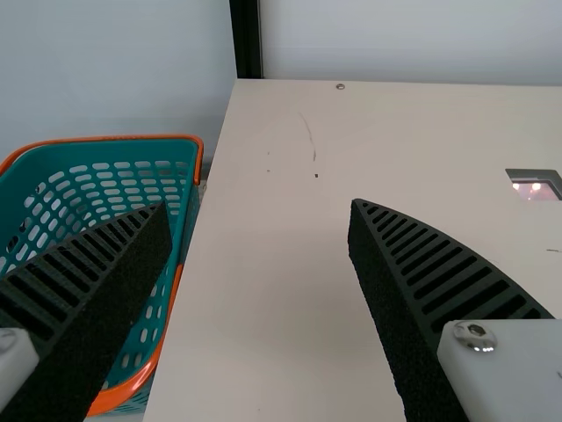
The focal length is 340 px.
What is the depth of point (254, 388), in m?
0.259
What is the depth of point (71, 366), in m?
0.077
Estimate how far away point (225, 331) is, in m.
0.288
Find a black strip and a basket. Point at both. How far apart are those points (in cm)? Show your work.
Black strip: pixel (250, 63), depth ≈ 54.8 cm
Basket: pixel (63, 186), depth ≈ 55.2 cm
Offset across the image ≈ 36.3 cm
Depth offset = 55.2 − 54.8 = 0.4 cm
Distance = √(offset across the image² + depth offset²) = √(36.3² + 0.4²) = 36.3 cm
